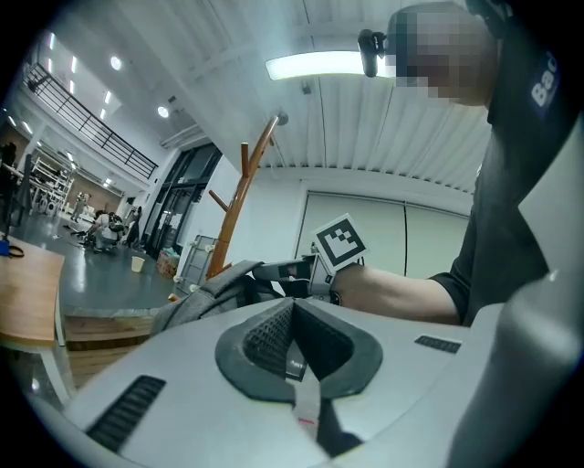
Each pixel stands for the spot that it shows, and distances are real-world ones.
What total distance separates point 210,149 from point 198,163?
1.996 feet

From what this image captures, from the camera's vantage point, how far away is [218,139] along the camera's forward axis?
64.49 inches

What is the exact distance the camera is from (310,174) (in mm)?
2220

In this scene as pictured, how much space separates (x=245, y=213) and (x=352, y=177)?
6.329 ft

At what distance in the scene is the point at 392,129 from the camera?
119.0 centimetres

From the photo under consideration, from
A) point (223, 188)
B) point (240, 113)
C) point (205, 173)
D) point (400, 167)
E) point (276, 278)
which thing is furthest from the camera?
point (205, 173)

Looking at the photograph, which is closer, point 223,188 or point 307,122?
point 307,122

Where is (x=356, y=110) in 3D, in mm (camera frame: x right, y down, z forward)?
(705, -1353, 1141)

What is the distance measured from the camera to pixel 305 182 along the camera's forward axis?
229.1 cm

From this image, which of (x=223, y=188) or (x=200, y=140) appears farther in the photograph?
(x=200, y=140)

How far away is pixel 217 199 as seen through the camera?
363 mm

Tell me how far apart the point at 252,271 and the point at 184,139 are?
6.300 meters

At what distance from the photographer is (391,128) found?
118.5cm

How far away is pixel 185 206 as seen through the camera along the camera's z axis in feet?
10.684

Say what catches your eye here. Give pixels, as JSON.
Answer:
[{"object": "thin pale strap", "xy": [306, 402]}]

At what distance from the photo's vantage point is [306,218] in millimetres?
2286

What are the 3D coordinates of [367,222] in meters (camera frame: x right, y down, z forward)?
(1.192, -0.159, 2.037)

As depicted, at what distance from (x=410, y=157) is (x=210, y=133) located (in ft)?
9.348
